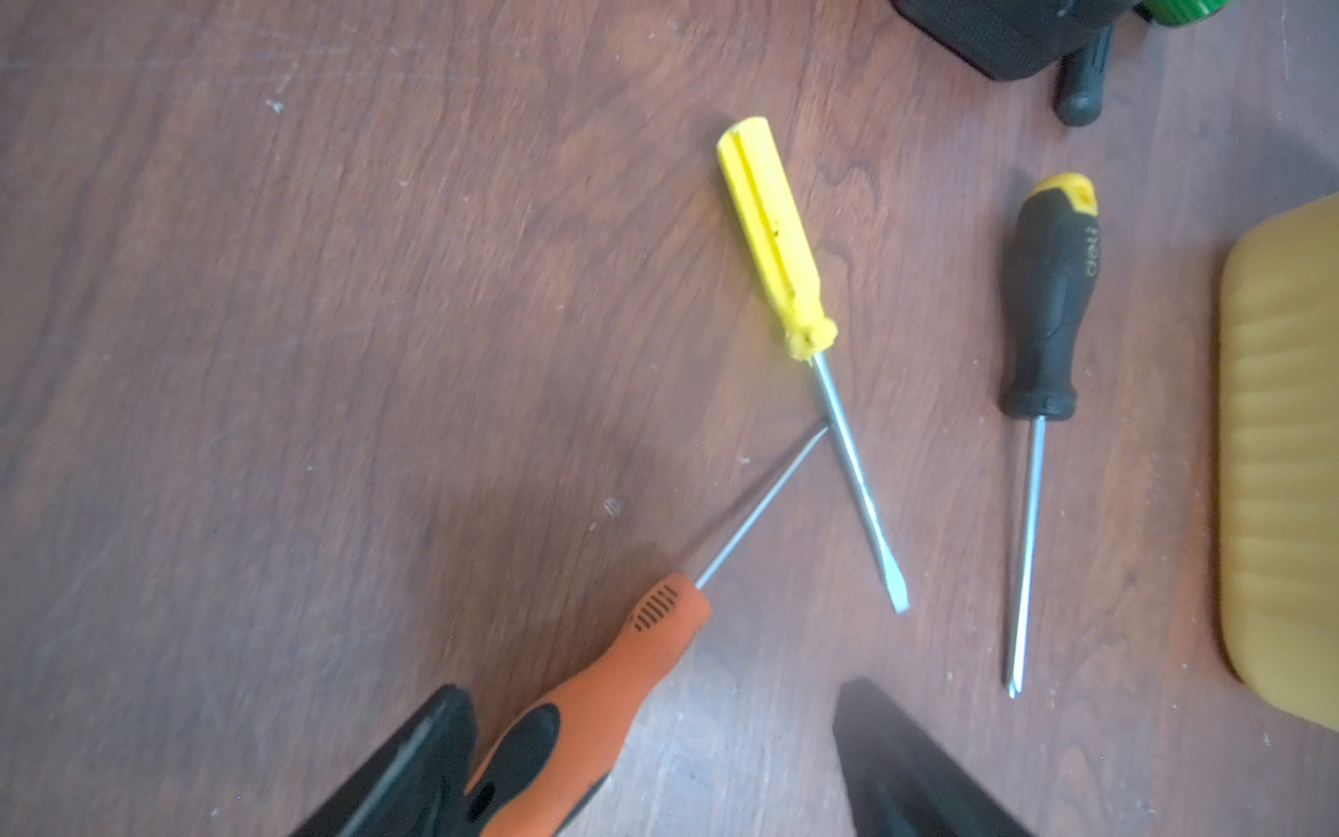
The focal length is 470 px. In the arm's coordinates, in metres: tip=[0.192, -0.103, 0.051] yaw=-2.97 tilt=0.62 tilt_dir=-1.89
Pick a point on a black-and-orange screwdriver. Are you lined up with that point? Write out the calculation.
Black-and-orange screwdriver: pixel (615, 667)
Where the gripper would land, going straight down: (622, 637)
Offset right in the picture ~ -0.002 m
Offset up in the picture ~ -0.007 m
Picture right, in the arm's axes = (cos(yaw), sin(yaw)) = (cos(-2.97), sin(-2.97)) = (-0.985, -0.171)
Picture up, in the arm's axes = (-sin(yaw), cos(yaw)) = (0.171, -0.985)
Move = offset right * picture right + offset up * picture up = -0.002 * (-0.985, -0.171) + (-0.007) * (0.171, -0.985) = (0.001, 0.007) m
Target = tip + move = (0.192, -0.103) + (0.001, 0.007) = (0.193, -0.096) m
Length of the move = sqrt(0.001**2 + 0.007**2) = 0.007 m
Lined up (within 0.02 m)? 0.007 < 0.02, so yes
